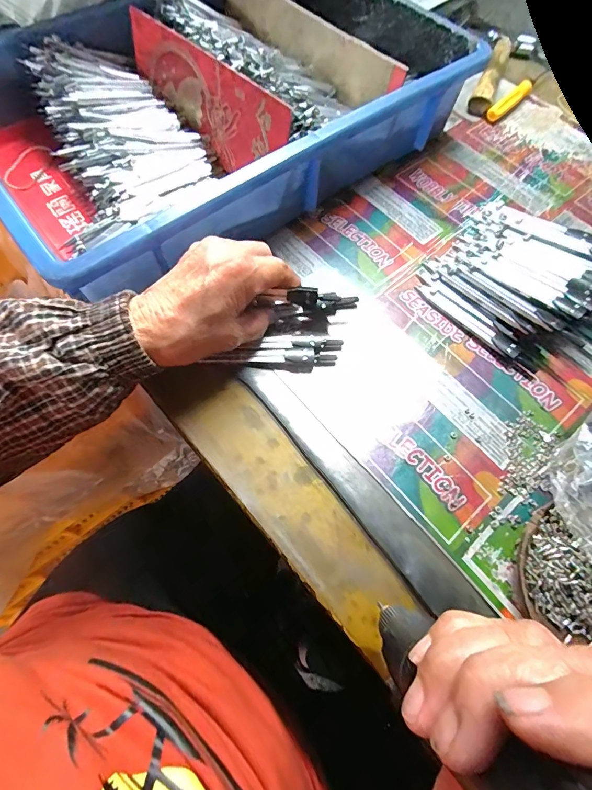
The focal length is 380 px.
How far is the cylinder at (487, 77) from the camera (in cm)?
44.4
